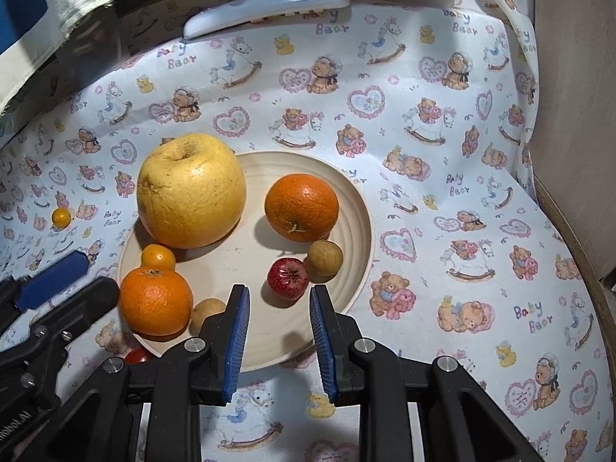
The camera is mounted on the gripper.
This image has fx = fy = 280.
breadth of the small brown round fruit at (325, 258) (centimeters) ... 2
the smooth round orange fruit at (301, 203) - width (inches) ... 2
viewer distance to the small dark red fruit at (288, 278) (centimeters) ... 16
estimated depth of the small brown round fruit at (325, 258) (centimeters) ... 17
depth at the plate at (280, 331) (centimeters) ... 16
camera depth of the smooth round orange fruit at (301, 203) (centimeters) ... 17
